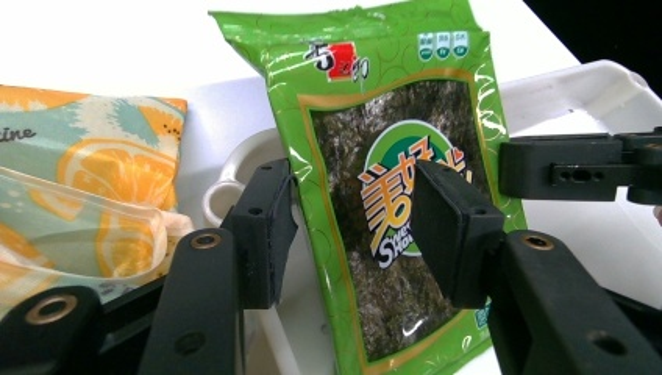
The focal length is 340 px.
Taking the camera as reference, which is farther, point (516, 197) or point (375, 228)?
point (516, 197)

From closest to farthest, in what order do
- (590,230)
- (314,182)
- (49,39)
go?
1. (314,182)
2. (49,39)
3. (590,230)

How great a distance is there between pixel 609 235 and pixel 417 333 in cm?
19.1

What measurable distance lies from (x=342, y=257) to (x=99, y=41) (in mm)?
161

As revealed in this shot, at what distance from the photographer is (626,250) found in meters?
0.23

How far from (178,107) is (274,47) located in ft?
0.23

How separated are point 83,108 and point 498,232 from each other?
0.13m

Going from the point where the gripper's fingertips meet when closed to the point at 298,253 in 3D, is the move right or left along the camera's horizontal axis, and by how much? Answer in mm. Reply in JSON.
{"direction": "left", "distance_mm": 24}

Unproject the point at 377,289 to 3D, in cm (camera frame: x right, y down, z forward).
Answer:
(1.6, 3.5, 11.6)

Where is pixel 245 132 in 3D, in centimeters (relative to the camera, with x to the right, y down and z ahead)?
(-4.2, -2.7, 16.7)

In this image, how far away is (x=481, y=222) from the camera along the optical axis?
7.3 centimetres

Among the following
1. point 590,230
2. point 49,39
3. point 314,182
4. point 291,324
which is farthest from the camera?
point 590,230

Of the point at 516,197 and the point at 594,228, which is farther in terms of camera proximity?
the point at 594,228

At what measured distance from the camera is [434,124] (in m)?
0.13

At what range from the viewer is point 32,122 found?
98mm

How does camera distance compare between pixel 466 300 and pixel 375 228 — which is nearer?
pixel 466 300

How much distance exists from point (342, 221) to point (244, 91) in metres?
0.10

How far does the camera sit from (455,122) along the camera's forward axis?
0.446 feet

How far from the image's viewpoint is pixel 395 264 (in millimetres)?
120

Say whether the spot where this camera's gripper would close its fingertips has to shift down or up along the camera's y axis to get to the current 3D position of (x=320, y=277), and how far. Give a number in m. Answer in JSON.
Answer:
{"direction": "down", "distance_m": 0.026}

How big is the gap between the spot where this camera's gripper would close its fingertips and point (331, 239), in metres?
0.02

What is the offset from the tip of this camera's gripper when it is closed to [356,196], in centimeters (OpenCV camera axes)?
(-0.1, 0.1, 0.1)

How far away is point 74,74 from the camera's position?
0.502 ft

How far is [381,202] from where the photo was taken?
0.12 metres

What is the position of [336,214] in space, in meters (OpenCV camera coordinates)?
(0.002, 0.009, 0.109)

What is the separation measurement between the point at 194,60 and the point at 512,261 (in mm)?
176

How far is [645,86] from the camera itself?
253 millimetres
